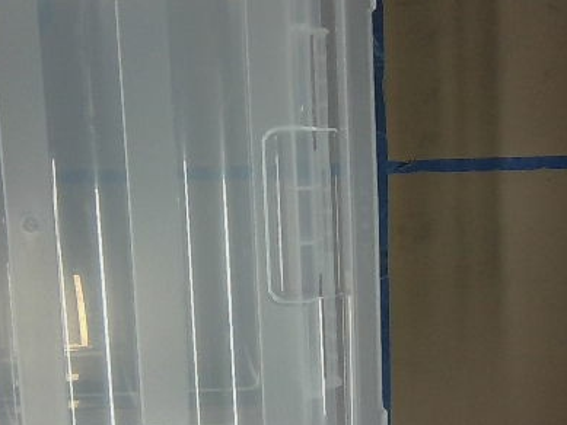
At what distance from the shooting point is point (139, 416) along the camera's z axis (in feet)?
1.444

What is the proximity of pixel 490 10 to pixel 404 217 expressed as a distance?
0.165 m

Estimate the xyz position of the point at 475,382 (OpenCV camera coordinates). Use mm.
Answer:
(150, 132, 525)

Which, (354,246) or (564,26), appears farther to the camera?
(564,26)

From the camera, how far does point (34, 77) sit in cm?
41.9

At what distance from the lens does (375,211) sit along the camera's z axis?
0.347 metres

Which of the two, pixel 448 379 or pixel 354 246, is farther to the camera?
pixel 448 379

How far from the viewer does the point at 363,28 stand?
0.333 metres

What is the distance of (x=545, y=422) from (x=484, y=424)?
0.158 ft

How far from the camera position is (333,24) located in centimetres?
35.2

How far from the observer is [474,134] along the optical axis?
0.500 m

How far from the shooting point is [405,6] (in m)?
0.489

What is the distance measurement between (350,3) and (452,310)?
0.907 feet

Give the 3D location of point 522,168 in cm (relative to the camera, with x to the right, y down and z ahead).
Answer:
(18.0, -3.3, 50.2)

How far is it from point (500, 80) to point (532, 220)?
0.356ft

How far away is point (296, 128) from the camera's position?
1.276ft

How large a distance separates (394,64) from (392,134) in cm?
5.1

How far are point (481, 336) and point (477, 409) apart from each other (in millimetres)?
59

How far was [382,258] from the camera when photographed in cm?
51.3

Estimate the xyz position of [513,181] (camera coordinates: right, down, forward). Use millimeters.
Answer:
(173, -24, 503)
